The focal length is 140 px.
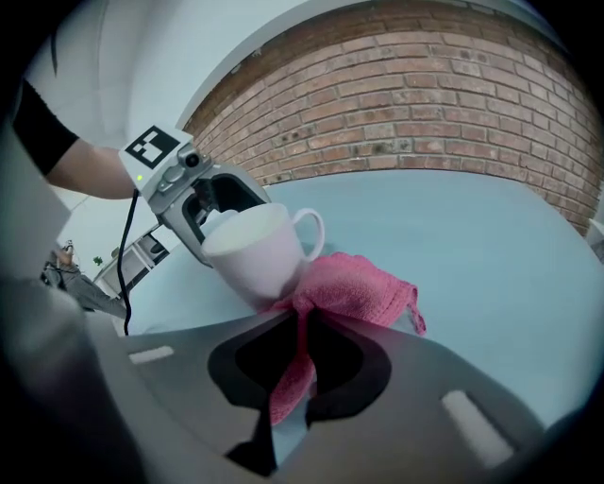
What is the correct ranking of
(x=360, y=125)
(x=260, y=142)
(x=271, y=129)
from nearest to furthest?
(x=360, y=125), (x=271, y=129), (x=260, y=142)

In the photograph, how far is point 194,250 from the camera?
0.124 meters

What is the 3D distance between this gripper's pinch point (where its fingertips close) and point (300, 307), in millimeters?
10

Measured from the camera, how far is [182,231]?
0.123 m

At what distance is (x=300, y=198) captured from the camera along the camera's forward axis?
430 mm

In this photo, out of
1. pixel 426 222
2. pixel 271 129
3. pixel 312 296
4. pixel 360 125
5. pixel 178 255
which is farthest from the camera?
pixel 271 129

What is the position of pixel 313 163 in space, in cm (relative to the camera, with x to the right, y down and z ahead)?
(4.0, -35.0, 59.8)

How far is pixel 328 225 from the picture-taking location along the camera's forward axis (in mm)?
261

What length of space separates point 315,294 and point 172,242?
69.1 cm

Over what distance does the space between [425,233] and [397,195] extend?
0.156 metres

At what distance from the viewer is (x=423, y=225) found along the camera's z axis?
18.7cm

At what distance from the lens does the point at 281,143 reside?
599mm

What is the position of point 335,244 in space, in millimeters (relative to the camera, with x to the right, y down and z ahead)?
(46, 6, 212)

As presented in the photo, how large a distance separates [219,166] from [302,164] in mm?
541

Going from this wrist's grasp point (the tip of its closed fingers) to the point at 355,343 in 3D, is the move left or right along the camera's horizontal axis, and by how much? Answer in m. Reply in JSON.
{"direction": "right", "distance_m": 0.032}

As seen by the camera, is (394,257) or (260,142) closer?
(394,257)

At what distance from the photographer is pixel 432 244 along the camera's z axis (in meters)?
0.153

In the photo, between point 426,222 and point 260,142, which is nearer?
point 426,222

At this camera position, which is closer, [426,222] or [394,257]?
[394,257]

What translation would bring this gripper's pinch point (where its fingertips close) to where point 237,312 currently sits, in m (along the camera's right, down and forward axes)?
(-0.077, 0.036, 0.050)

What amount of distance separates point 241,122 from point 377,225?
85.6 cm

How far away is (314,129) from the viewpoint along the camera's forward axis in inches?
19.81

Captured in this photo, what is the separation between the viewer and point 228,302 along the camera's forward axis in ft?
0.561

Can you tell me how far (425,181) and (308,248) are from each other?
40.0 cm

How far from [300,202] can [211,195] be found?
0.253 m

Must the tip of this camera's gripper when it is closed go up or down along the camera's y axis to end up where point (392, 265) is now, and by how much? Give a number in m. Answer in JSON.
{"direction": "up", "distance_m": 0.024}

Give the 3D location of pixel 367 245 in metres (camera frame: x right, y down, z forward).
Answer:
(0.088, 0.007, 0.191)
